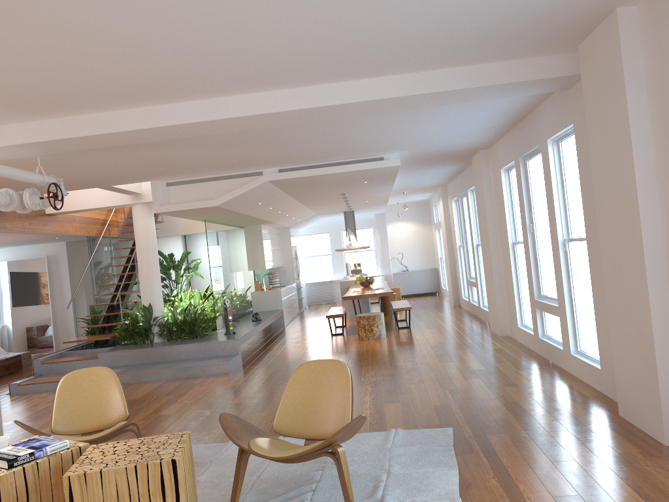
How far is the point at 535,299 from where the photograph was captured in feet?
22.3

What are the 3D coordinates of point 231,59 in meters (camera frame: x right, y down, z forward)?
(-0.68, -1.27, 3.85)

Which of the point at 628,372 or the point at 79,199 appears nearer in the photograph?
the point at 628,372

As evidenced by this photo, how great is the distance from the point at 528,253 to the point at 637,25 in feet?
11.5

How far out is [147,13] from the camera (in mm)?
3044

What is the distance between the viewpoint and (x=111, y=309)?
10.2 m

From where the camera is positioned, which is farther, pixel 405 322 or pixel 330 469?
pixel 405 322

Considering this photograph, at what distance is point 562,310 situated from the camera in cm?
582

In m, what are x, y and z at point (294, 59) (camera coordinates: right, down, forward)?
(-0.27, -1.32, 4.00)

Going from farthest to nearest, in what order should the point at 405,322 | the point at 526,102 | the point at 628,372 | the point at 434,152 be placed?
1. the point at 405,322
2. the point at 434,152
3. the point at 526,102
4. the point at 628,372

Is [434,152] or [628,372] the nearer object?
[628,372]

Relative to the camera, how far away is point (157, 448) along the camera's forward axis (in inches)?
120

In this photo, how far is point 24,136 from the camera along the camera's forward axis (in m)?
4.80

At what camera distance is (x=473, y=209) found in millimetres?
10421

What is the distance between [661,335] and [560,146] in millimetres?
2544

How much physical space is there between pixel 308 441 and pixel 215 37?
2.56 m

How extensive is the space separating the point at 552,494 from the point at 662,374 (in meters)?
1.16

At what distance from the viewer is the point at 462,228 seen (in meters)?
11.5

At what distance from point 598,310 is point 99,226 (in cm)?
911

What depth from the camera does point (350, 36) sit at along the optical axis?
3.69 metres

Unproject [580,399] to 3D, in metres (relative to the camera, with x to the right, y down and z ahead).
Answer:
(2.07, 1.25, 4.88)

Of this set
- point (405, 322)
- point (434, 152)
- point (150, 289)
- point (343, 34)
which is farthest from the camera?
point (405, 322)

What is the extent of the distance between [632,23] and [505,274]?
486 cm
